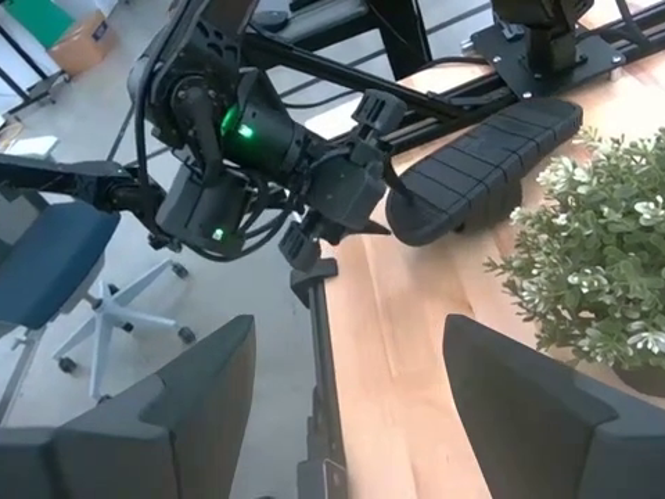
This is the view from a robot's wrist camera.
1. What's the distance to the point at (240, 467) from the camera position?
Its depth is about 1.36m.
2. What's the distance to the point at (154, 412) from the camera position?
Its depth is about 0.06m.
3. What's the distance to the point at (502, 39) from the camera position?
Its depth is about 0.68m.
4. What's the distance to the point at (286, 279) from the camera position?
Its depth is about 1.80m.
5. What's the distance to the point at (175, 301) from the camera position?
Its depth is about 1.98m.
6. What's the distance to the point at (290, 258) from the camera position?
Its depth is about 0.43m.
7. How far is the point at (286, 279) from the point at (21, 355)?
Close to 1.49m.
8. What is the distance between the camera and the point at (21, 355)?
The depth is 2.17m.
